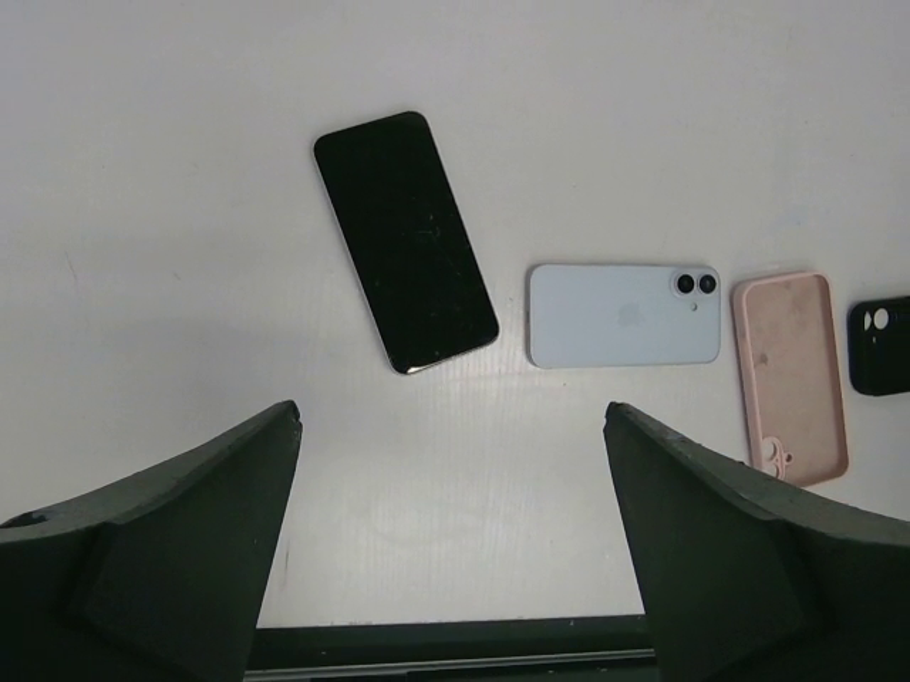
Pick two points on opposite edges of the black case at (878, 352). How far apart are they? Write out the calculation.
Physical size ≈ 7.5 cm
Edge pixels: (878, 300), (878, 395)
Size in the image = 395 − 300 = 95 px
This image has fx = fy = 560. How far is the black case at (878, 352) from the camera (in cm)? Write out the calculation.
Depth = focal length × physical size ÷ size in the image = 560 × 7.5 ÷ 95 = 44.2 cm
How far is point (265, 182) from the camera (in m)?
0.341
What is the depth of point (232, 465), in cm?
10.4
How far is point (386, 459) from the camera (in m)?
0.363
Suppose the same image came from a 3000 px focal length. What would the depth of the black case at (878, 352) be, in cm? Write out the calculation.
Depth = focal length × physical size ÷ size in the image = 3000 × 7.5 ÷ 95 = 236.8 cm
